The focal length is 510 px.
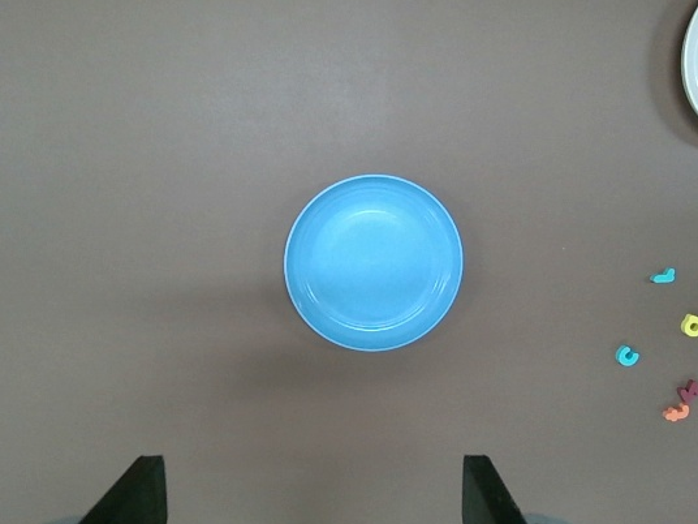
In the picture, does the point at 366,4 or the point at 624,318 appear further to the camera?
the point at 624,318

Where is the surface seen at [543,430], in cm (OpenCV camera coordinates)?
(24.5, 21.3, 62.8)

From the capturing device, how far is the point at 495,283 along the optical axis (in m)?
0.593

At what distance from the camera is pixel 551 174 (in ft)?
1.891

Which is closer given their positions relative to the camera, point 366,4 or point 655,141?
point 366,4

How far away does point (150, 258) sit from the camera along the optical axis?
0.564m

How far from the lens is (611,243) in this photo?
0.594m

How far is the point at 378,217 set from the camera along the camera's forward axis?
0.567 metres

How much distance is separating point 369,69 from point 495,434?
0.459 metres

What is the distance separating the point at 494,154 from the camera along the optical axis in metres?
0.569

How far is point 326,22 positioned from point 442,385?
430 millimetres

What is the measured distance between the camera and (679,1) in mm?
554

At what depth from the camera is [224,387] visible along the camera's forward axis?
593 millimetres

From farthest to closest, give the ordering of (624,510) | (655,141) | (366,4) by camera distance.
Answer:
(624,510) → (655,141) → (366,4)

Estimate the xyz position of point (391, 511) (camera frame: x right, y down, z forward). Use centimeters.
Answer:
(5.4, 31.8, 63.3)

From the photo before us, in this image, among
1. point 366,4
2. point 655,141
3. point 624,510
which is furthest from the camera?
point 624,510

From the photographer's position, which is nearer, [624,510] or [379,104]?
[379,104]

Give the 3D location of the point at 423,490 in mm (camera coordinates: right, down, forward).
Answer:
(95, 290, 631)

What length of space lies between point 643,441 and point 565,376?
14.5 centimetres

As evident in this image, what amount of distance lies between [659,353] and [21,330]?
763 mm

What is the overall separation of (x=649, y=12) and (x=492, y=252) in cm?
30.8

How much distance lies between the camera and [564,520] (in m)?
0.651

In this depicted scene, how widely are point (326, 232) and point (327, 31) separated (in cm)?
21.2
